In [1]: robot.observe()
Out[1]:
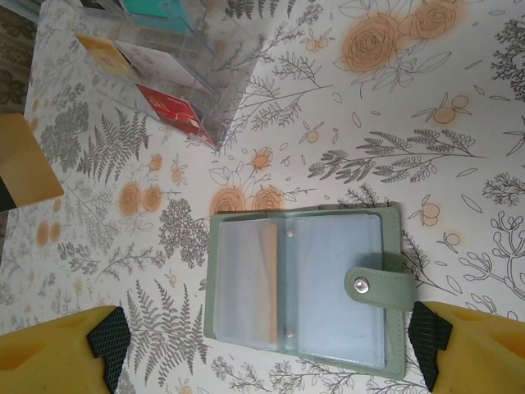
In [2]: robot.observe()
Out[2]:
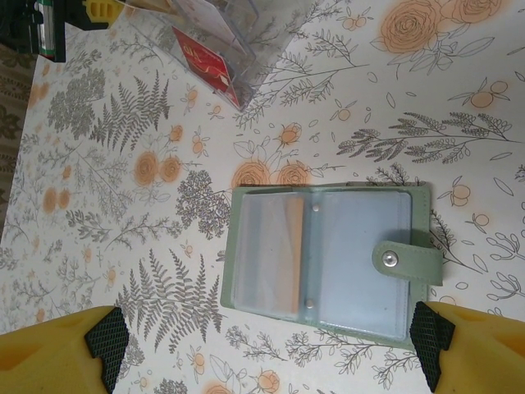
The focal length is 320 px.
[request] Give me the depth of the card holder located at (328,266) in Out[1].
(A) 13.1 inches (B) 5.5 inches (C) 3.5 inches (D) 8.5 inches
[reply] (D) 8.5 inches
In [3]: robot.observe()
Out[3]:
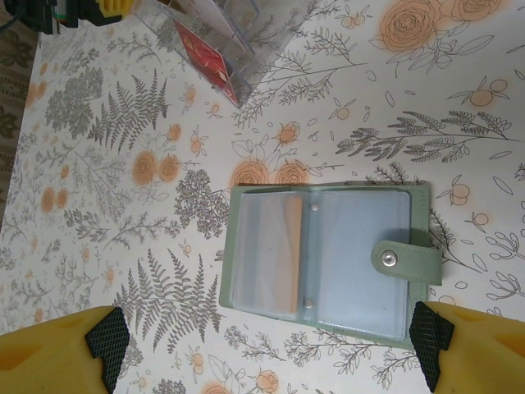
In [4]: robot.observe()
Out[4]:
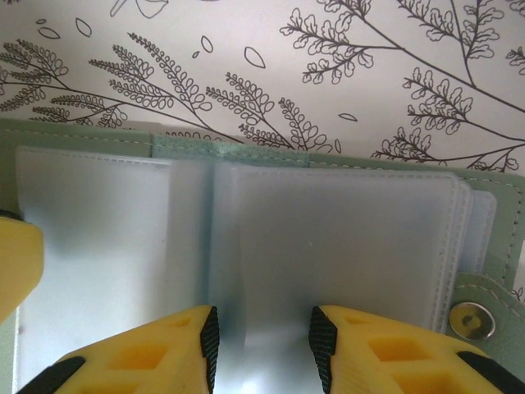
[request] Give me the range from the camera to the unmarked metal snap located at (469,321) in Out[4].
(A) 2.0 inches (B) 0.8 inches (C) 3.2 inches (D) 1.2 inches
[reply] (C) 3.2 inches
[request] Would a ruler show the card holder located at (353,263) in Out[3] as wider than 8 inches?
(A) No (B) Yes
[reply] (A) No
